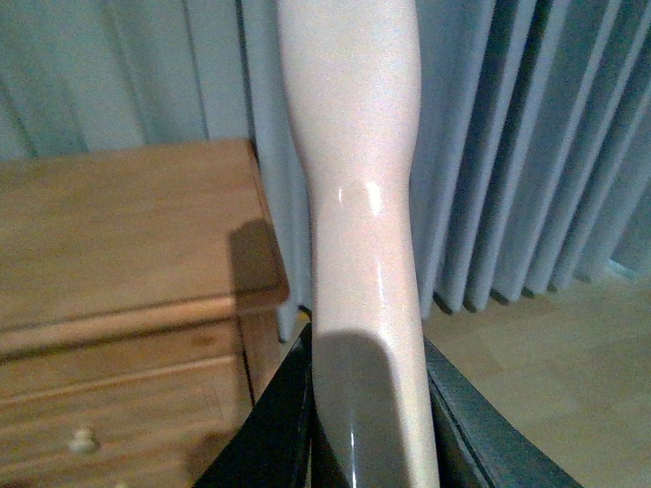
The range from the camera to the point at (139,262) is 42.9 centimeters.
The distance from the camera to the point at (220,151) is 67.1 centimeters.
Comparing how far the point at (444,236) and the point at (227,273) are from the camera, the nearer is the point at (227,273).
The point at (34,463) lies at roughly 47.7 centimeters from the camera.
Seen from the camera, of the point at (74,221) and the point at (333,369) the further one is the point at (74,221).
